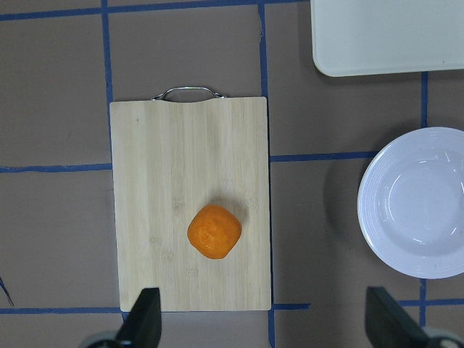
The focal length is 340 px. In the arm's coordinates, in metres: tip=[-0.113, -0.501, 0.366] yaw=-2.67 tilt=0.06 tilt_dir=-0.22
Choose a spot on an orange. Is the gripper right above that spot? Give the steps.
Orange: at (214, 230)
Where the gripper would land: (252, 195)
Offset right in the picture ≈ -0.052 m
Offset up in the picture ≈ -0.038 m
Picture right, in the arm's axes = (cos(yaw), sin(yaw)) = (cos(-2.67), sin(-2.67)) = (-0.891, -0.454)
Picture up, in the arm's axes = (-sin(yaw), cos(yaw)) = (0.454, -0.891)
Move = offset right · picture right + offset up · picture up = -0.052 · (-0.891, -0.454) + (-0.038) · (0.454, -0.891) = (0.029, 0.057) m
Target = tip + move = (-0.113, -0.501) + (0.029, 0.057) = (-0.084, -0.444) m
Length of the move = √(0.029² + 0.057²) = 0.064 m
Lined up (within 0.02 m)? 0.064 ≥ 0.02, so no
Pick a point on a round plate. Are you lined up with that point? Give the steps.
Round plate: at (411, 188)
Where the gripper would land: (252, 195)
Offset right in the picture ≈ 0.245 m
Offset up in the picture ≈ 0.009 m
Picture right, in the arm's axes = (cos(yaw), sin(yaw)) = (cos(-2.67), sin(-2.67)) = (-0.891, -0.454)
Picture up, in the arm's axes = (-sin(yaw), cos(yaw)) = (0.454, -0.891)
Move = offset right · picture right + offset up · picture up = 0.245 · (-0.891, -0.454) + 0.009 · (0.454, -0.891) = (-0.214, -0.119) m
Target = tip + move = (-0.113, -0.501) + (-0.214, -0.119) = (-0.327, -0.620) m
Length of the move = √((-0.214)² + (-0.119)²) = 0.245 m
Lined up (within 0.02 m)? 0.245 ≥ 0.02, so no
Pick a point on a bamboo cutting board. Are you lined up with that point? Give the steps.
Bamboo cutting board: at (185, 156)
Where the gripper would land: (252, 195)
Offset right in the picture ≈ -0.103 m
Offset up in the picture ≈ 0.063 m
Picture right, in the arm's axes = (cos(yaw), sin(yaw)) = (cos(-2.67), sin(-2.67)) = (-0.891, -0.454)
Picture up, in the arm's axes = (-sin(yaw), cos(yaw)) = (0.454, -0.891)
Move = offset right · picture right + offset up · picture up = -0.103 · (-0.891, -0.454) + 0.063 · (0.454, -0.891) = (0.120, -0.009) m
Target = tip + move = (-0.113, -0.501) + (0.120, -0.009) = (0.007, -0.510) m
Length of the move = √(0.120² + (-0.009)²) = 0.120 m
Lined up (within 0.02 m)? 0.120 ≥ 0.02, so no
